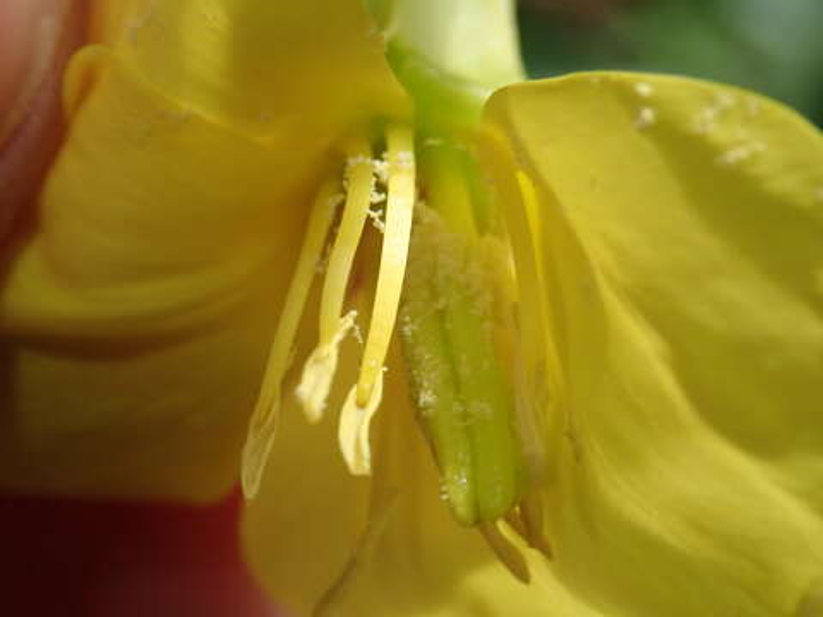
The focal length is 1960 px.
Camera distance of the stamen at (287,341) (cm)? The depth is 6 centimeters.
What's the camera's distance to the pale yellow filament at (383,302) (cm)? That's 6 centimeters.
